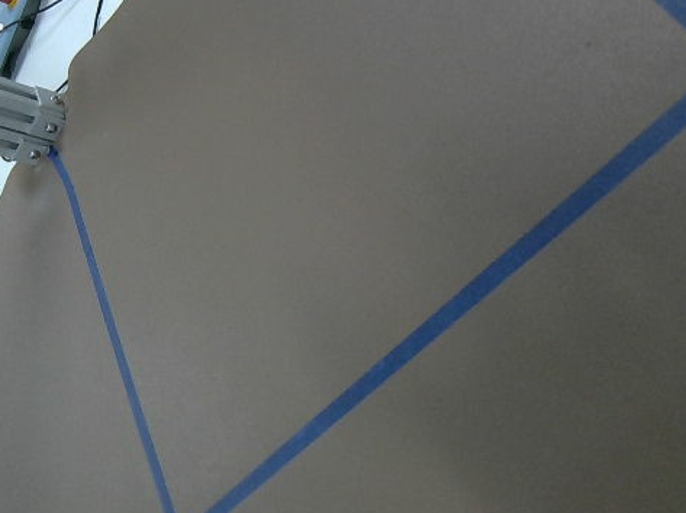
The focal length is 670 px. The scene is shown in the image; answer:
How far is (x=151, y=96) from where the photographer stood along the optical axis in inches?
19.98

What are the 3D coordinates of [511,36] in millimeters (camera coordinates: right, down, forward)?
(79, -103, 313)

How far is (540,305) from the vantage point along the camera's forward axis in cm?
28.9

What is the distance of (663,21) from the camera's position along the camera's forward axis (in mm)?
269

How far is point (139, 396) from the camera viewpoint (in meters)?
0.469

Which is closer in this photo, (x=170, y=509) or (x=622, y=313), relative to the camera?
(x=622, y=313)

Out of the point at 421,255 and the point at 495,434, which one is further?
the point at 421,255

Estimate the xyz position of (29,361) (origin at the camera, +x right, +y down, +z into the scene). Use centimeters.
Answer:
(-27.3, 9.2, 58.0)

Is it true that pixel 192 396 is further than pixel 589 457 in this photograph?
Yes

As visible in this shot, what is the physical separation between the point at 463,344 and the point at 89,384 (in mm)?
327

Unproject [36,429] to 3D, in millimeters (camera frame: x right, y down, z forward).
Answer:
(-256, 145, 557)

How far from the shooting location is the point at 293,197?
394 mm

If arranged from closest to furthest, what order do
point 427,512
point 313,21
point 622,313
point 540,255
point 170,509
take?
point 622,313 < point 540,255 < point 427,512 < point 313,21 < point 170,509

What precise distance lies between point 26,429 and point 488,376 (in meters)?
0.438

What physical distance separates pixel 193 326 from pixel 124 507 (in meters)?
0.140

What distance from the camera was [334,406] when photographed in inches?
13.98

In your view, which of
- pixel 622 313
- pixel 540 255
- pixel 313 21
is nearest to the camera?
pixel 622 313

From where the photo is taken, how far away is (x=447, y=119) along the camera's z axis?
1.085ft

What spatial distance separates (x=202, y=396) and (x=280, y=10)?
0.251 metres

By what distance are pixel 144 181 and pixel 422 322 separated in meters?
0.270

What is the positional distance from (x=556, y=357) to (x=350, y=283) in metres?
0.118

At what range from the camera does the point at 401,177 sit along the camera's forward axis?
0.345 m

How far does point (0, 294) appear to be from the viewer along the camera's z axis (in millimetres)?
635
